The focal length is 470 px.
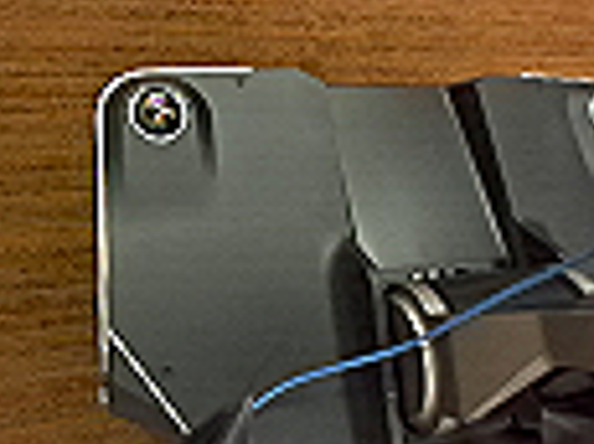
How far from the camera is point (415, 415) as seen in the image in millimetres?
345

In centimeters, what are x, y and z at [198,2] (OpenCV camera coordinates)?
(-16.0, -36.2, 77.9)

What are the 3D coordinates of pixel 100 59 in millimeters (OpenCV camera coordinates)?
(-297, -247, 727)

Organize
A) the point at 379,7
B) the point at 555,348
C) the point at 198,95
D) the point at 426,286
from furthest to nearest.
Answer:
the point at 379,7
the point at 198,95
the point at 426,286
the point at 555,348

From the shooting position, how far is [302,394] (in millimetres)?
390

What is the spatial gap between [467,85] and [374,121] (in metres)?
0.131

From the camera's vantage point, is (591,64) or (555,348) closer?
(555,348)

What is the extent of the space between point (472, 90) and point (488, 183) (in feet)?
0.386

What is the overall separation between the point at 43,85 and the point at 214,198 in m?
0.432

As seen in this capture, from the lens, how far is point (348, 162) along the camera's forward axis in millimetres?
514

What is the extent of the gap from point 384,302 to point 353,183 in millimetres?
169

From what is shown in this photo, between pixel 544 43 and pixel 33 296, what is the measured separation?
105.7 centimetres

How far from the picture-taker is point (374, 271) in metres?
0.404

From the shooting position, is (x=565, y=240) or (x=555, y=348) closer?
(x=555, y=348)

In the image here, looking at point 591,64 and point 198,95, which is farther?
point 591,64

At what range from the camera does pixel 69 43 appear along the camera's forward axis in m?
0.720

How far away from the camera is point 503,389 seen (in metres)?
0.289

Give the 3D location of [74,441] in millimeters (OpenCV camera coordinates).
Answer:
(-294, 292, 637)

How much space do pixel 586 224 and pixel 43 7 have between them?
2.655ft

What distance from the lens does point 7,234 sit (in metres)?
0.659

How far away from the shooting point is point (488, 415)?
317mm

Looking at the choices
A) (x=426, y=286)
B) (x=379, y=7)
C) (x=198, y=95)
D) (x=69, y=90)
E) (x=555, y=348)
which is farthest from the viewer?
(x=379, y=7)

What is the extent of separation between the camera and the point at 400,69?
86.0 centimetres
